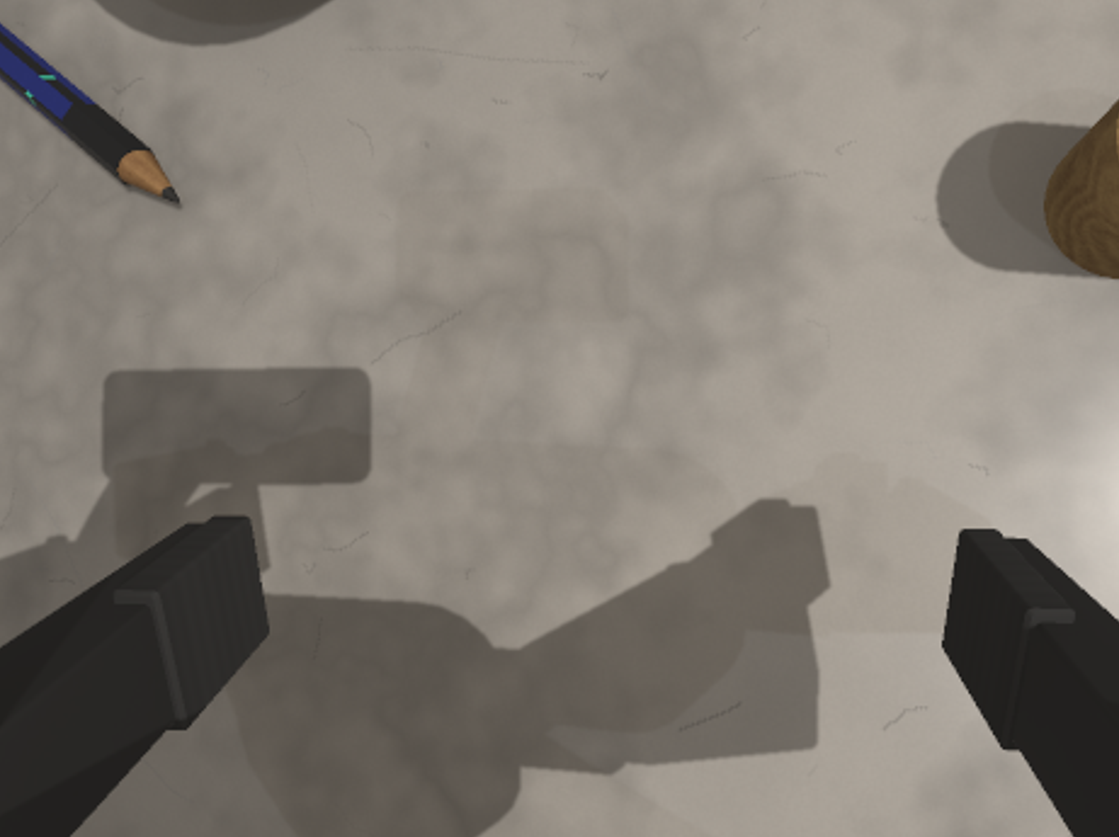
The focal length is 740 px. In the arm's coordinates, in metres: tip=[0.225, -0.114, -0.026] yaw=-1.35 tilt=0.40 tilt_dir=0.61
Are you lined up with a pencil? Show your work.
Pencil: at (25, 73)
Going straight down, the gripper lands at: (656, 544)
Gap right in the image ~ -0.151 m
Gap up in the image ~ 0.106 m
Image right, in the arm's axes = (cos(yaw), sin(yaw)) = (cos(-1.35), sin(-1.35)) = (0.219, -0.976)
Image up, in the arm's axes = (-sin(yaw), cos(yaw)) = (0.976, 0.219)
Move = gap right * image right + gap up * image up = -0.151 * (0.219, -0.976) + 0.106 * (0.976, 0.219) = (0.070, 0.171) m
New position = tip + move = (0.225, -0.114) + (0.070, 0.171) = (0.295, 0.057) m
Length of the move = sqrt(0.070**2 + 0.171**2) = 0.185 m
Lined up (within 0.02 m)? 0.185 >= 0.02, so no
